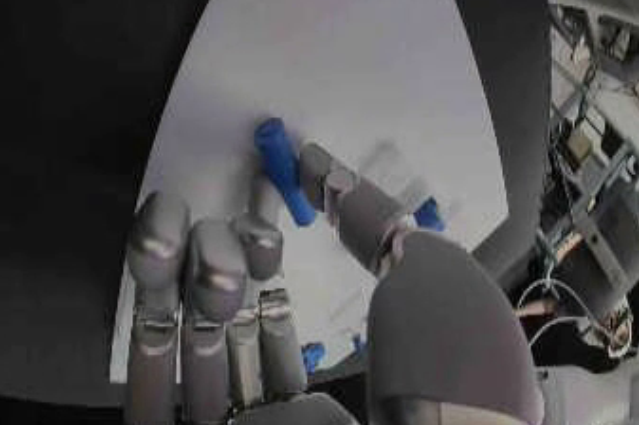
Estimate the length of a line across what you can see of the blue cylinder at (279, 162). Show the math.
Physical span ≈ 5.2 cm
Endpoints: (265, 120), (301, 224)
Span in the image = √((301 - 265)² + (224 - 120)²) = 110 px
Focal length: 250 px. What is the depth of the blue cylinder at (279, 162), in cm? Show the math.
Distance from the camera = focal length × physical span / span in the image = 250 × 5.2 / 110 = 11.8 cm
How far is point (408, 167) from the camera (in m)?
0.160
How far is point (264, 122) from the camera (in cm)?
11.0
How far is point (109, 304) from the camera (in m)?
0.158
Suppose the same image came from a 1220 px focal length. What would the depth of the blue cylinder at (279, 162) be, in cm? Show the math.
Distance from the camera = focal length × physical span / span in the image = 1220 × 5.2 / 110 = 57.7 cm
